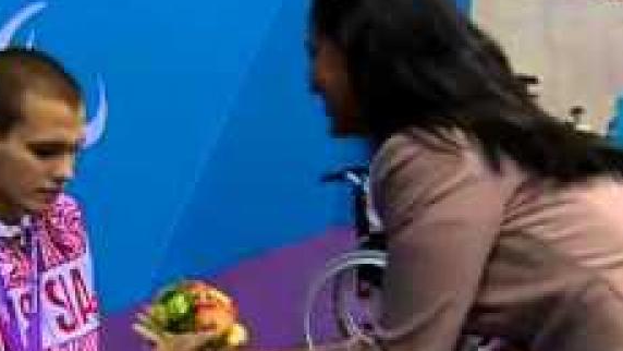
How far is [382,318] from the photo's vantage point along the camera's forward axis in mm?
1408

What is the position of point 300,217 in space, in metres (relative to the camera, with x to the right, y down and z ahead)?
(-0.06, 0.22, 6.57)

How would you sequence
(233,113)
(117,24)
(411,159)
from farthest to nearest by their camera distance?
(233,113), (117,24), (411,159)

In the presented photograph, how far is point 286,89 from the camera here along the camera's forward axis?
591cm

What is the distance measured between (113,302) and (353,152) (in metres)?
3.61

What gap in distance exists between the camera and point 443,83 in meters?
1.36

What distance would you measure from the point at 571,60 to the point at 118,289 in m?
13.2

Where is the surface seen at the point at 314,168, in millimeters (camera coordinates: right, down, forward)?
(13, -39, 6767)

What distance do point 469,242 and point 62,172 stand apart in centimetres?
59

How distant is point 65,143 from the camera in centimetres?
163

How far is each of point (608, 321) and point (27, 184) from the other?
76 centimetres

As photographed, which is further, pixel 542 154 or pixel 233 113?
pixel 233 113

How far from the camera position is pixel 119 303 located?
164 inches

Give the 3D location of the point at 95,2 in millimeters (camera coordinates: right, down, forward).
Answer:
(-682, -546, 3832)

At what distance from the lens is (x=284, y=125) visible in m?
5.99

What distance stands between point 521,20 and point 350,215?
9.50 metres

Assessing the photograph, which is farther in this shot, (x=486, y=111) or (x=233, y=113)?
(x=233, y=113)

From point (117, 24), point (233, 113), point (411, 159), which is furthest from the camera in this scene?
point (233, 113)

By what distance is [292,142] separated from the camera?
619 cm

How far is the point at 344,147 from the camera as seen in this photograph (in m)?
7.45

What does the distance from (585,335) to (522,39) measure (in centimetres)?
1559

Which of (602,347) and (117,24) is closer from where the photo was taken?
(602,347)

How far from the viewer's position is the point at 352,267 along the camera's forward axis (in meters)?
3.91
